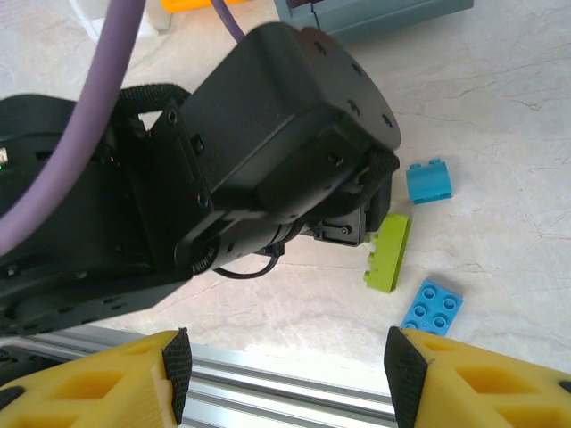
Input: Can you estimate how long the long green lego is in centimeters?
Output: 6.4 centimetres
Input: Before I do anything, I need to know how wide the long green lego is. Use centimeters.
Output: 2.6 centimetres
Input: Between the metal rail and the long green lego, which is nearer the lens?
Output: the long green lego
